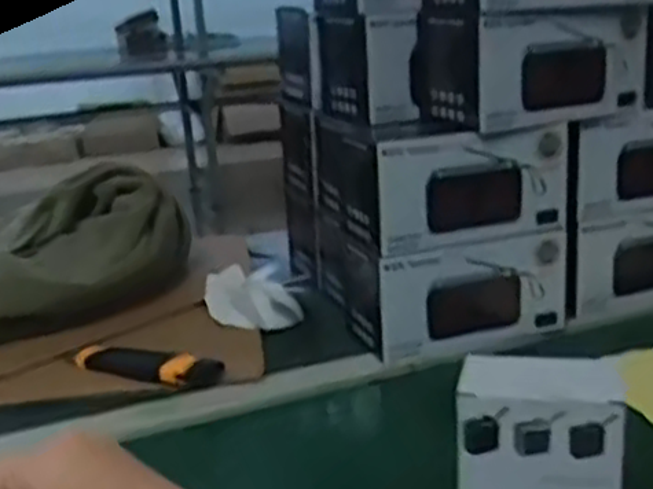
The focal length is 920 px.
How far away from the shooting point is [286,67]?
1.05m

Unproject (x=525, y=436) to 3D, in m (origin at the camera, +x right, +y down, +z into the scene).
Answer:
(0.118, 0.114, 0.539)

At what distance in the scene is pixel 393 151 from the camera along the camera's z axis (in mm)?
806

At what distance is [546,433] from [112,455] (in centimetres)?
28.8

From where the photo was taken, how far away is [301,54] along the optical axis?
1.01 metres

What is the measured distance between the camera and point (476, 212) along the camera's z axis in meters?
0.85

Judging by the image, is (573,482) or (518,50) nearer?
(573,482)

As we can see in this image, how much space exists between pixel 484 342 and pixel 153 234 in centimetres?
38.6

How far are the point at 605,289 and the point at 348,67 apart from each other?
349mm

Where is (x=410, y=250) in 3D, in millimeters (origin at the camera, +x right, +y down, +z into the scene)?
(76, 6, 836)

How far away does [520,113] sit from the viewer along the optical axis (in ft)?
2.75

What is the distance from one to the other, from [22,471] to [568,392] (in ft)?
1.09

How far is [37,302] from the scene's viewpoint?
0.91 meters

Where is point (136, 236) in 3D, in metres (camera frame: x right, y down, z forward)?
(-0.203, -0.008, 1.011)

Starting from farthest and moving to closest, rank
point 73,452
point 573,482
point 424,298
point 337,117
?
point 337,117 → point 424,298 → point 573,482 → point 73,452

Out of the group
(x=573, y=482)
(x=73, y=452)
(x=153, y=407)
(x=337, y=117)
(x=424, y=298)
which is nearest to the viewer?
(x=73, y=452)

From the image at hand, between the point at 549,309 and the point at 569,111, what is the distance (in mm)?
196

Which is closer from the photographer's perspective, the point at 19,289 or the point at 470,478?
the point at 470,478

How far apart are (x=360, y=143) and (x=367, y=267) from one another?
0.12 metres

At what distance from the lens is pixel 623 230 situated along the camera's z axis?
925 millimetres

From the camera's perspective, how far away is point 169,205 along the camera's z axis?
3.472 feet

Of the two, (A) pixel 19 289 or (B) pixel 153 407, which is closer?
(B) pixel 153 407

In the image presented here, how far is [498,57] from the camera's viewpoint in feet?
2.68
